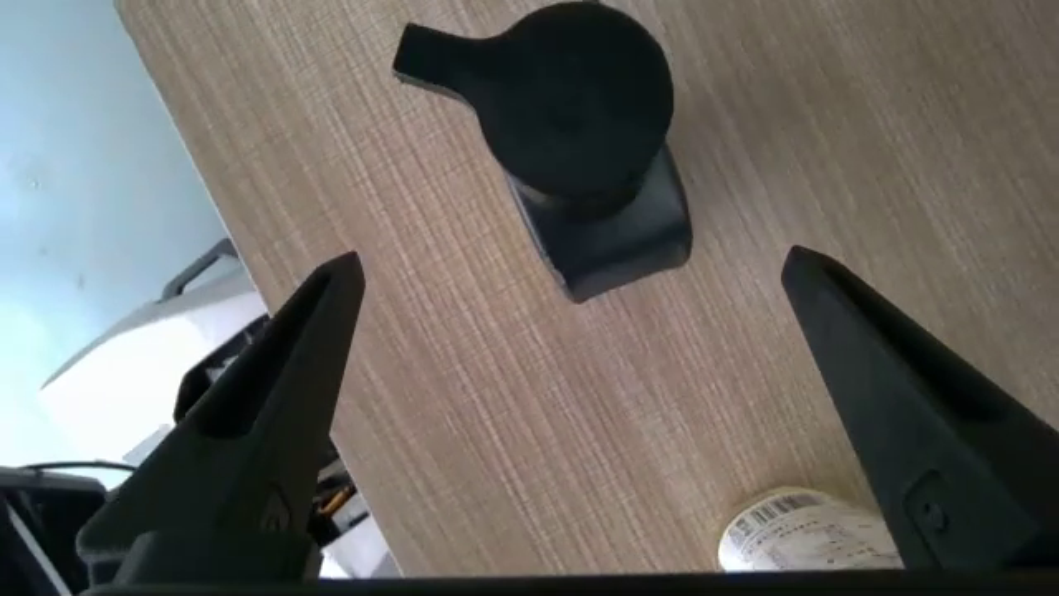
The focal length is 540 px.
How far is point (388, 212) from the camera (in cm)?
23.2
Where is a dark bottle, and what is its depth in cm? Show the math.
Location: (588, 141)
Opposite edges: (507, 173), (663, 50)
Apparent size = √((663 − 507)² + (173 − 50)²) = 199 px
Real size ≈ 3.1 cm
Distance = focal length × real size ÷ apparent size = 540 × 3.1 ÷ 199 = 8.4 cm
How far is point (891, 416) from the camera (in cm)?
8.5
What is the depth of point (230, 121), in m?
0.24
